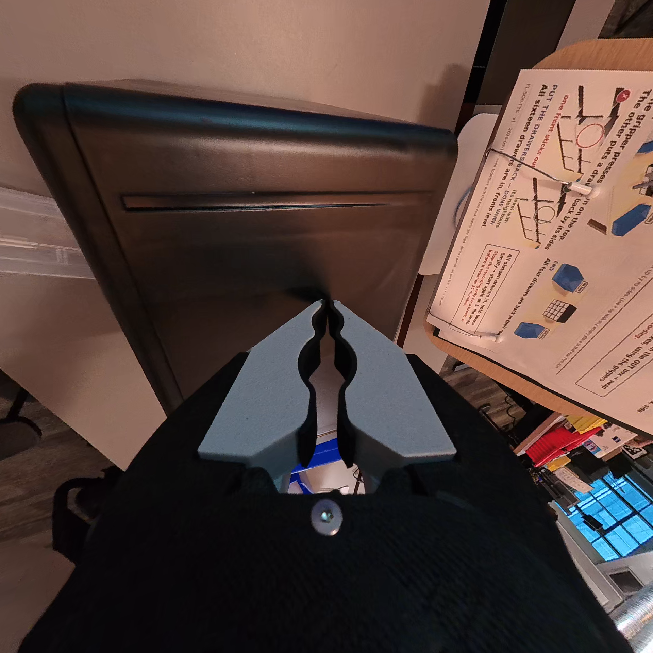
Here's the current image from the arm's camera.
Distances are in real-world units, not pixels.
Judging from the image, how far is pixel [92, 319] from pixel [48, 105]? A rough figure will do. 33 centimeters.
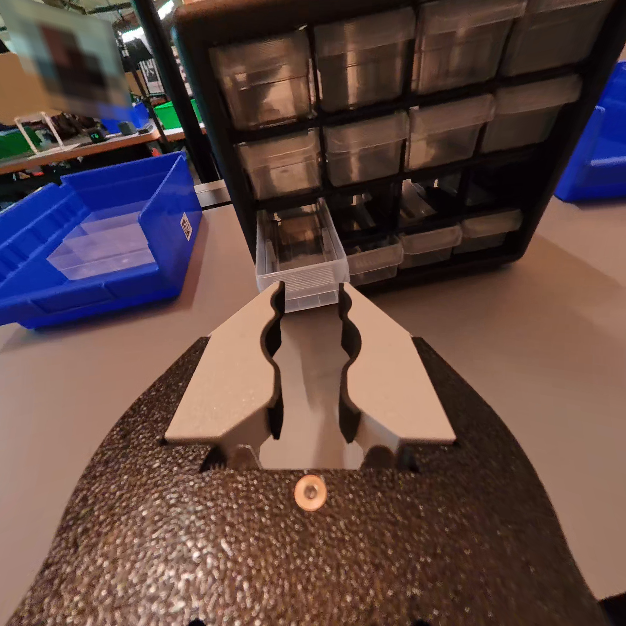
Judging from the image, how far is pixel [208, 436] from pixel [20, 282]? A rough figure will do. 43 centimeters.
